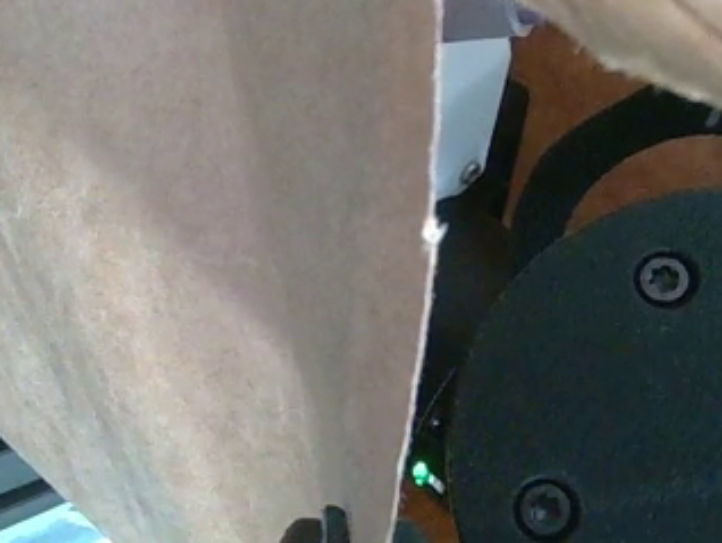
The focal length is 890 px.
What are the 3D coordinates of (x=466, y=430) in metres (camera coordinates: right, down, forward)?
(0.011, 0.016, 0.091)

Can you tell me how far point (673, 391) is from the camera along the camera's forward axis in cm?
8.7

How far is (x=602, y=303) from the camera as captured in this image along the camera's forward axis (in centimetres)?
9.1

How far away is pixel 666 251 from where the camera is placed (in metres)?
0.091

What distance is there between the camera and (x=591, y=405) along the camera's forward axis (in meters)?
0.088

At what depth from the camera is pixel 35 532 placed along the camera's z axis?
417 millimetres

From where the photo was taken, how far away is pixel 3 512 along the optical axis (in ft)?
1.310

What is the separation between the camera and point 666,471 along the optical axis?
0.277 feet

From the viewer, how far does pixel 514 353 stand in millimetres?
92

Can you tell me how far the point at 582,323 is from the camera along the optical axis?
0.300ft
